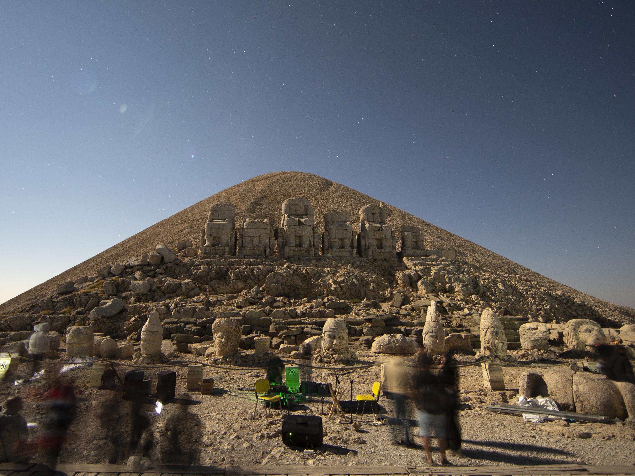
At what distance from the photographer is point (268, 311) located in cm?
1471

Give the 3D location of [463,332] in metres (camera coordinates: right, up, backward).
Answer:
(4.90, -3.18, -13.70)

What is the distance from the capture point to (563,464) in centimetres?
445

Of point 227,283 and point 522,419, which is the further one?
point 227,283

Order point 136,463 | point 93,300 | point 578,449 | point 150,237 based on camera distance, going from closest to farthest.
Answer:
point 136,463
point 578,449
point 93,300
point 150,237

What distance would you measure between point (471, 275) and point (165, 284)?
13530 millimetres

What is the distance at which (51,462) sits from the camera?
14.6 feet

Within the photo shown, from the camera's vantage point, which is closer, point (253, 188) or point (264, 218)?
point (264, 218)

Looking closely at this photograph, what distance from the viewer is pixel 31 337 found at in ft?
38.4

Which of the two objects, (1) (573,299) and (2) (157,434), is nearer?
(2) (157,434)

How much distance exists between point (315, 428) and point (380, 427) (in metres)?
1.54

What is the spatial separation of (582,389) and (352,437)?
3.81 meters

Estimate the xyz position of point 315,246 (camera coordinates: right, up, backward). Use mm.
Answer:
(-111, -418, -20273)

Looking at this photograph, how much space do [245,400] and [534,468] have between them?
5366mm

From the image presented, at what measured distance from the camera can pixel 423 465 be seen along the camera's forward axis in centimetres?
482

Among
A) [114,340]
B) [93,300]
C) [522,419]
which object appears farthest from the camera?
[93,300]

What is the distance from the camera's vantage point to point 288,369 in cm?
805

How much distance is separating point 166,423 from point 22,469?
8.06ft

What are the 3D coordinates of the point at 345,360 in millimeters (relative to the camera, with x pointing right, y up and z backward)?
(726, -3211, -10552)

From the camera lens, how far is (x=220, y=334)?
10965mm

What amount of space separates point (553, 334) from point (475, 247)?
39.9 m

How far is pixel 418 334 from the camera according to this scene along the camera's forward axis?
13.3 metres

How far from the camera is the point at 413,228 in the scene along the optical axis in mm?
21145
